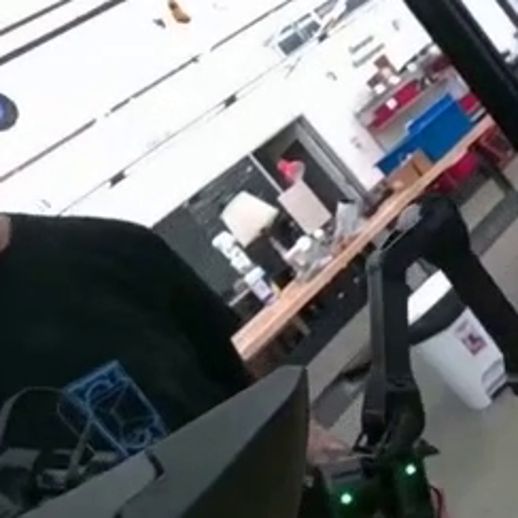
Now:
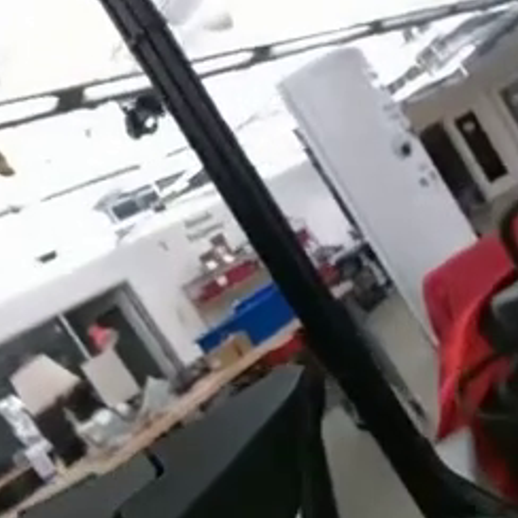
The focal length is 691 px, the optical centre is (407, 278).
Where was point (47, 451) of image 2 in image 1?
[262, 276]
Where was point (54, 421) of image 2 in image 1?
[263, 250]
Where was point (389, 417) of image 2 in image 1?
out of view
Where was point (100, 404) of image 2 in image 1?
[300, 232]
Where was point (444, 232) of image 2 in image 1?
out of view
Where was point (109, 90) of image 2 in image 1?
out of view
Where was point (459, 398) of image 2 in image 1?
out of view
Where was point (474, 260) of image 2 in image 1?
out of view
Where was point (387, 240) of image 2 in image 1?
out of view
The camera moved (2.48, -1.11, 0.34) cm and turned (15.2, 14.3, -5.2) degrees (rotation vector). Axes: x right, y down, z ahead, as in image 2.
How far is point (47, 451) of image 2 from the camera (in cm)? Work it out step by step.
Match in image 1: (262, 276)
Lens distortion: small
Corrected for the turn = (262, 276) rotated by (-15.2, -14.3, 5.2) degrees = (50, 449)
Shift in x = 50 - 47 = 3 px, too small to triangulate
Depth ≈ 314.7 cm
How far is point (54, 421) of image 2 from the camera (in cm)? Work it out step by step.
Match in image 1: (263, 250)
Lens distortion: small
Corrected for the turn = (263, 250) rotated by (-15.2, -14.3, 5.2) degrees = (57, 419)
Shift in x = 57 - 54 = 3 px, too small to triangulate
Depth ≈ 314.7 cm
